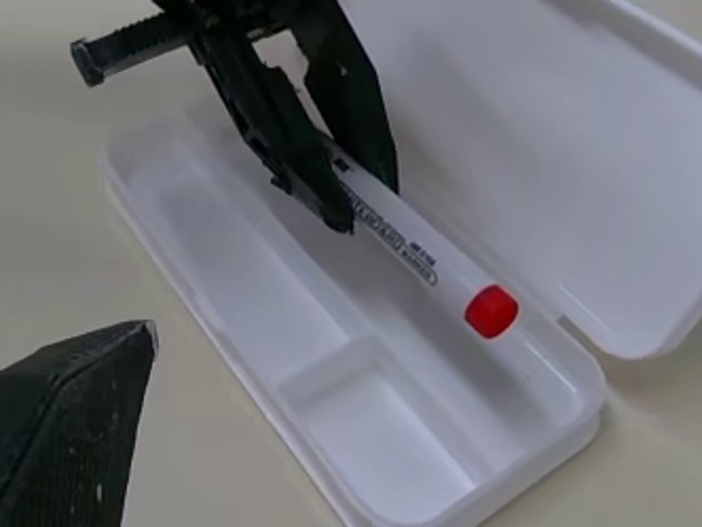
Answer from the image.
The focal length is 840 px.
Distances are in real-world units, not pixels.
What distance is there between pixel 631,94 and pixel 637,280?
5.7 cm
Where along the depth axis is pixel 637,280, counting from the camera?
25.2 cm
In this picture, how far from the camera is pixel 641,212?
25.1 cm
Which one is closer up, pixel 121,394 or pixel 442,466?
pixel 121,394
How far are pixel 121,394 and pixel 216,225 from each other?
21.7 cm
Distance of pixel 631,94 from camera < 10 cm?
no
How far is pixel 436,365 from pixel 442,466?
3.4 cm
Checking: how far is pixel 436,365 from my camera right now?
26.7 cm
